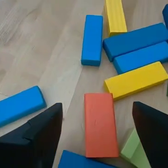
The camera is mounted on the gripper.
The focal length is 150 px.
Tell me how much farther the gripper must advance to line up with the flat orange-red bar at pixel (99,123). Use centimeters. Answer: 2.5 centimeters.
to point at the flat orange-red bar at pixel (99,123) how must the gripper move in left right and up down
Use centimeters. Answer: 0.6 centimeters right, 2.7 centimeters down.
